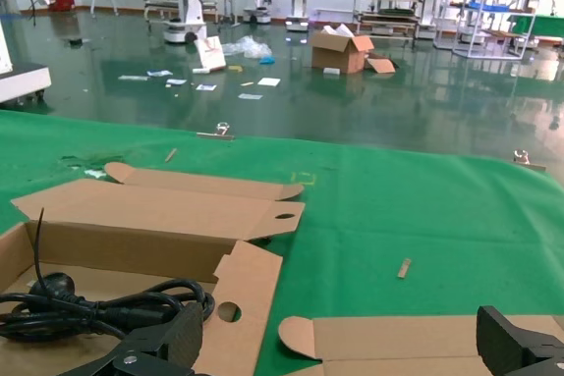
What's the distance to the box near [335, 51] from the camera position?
156.4 inches
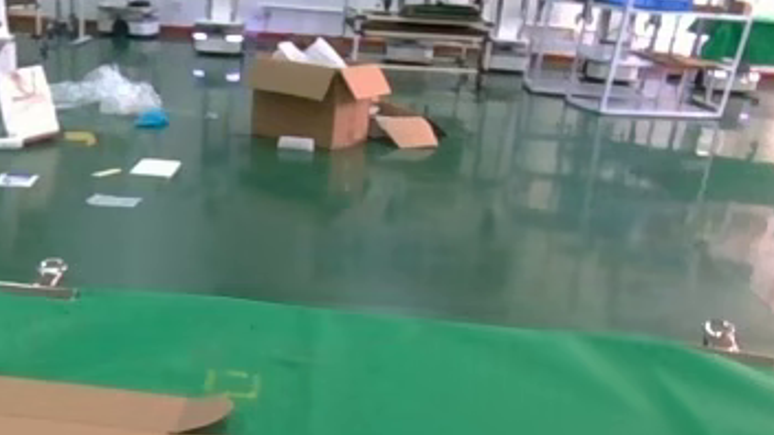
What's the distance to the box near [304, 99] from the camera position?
156.5 inches
